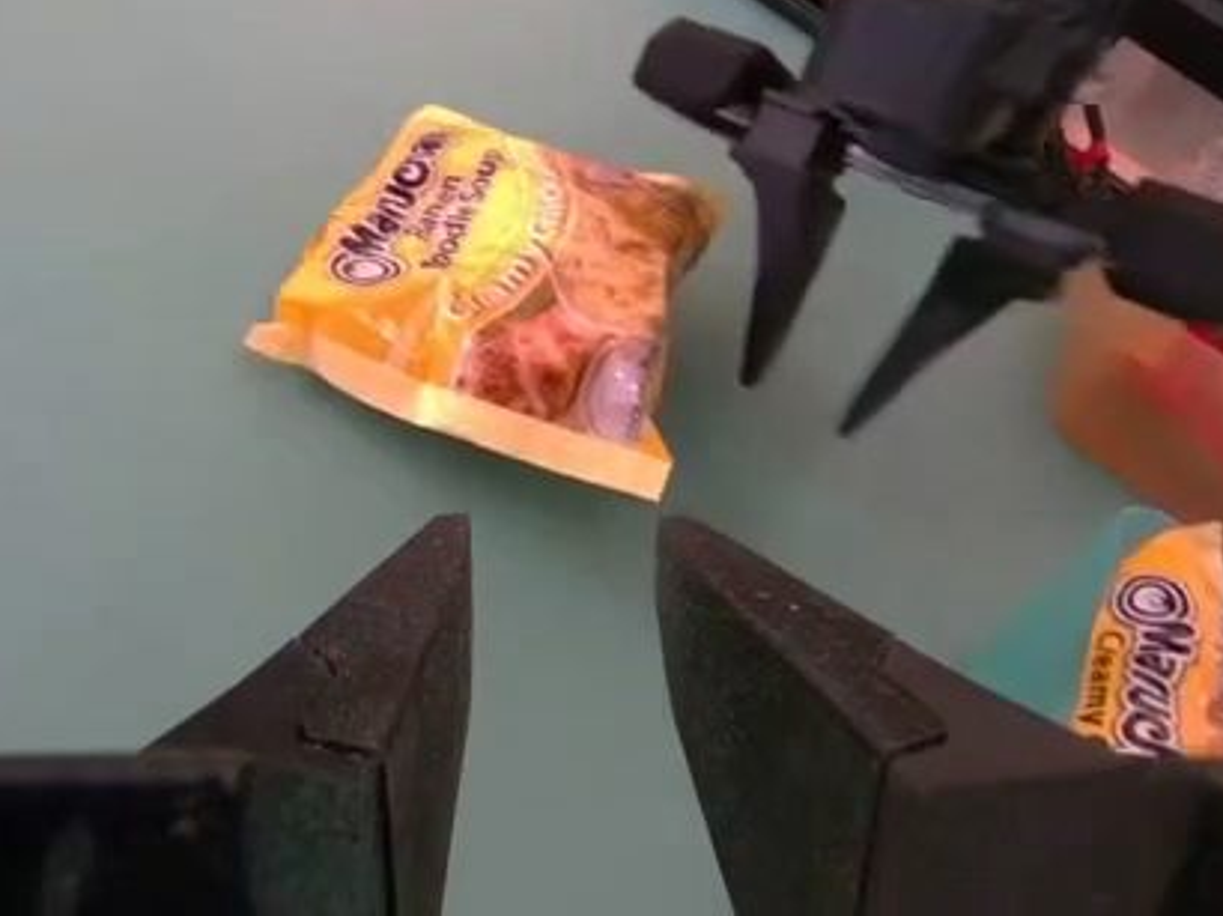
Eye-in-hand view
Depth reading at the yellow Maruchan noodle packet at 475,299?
27.3 cm.
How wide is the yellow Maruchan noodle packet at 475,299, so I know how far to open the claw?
10.8 cm.
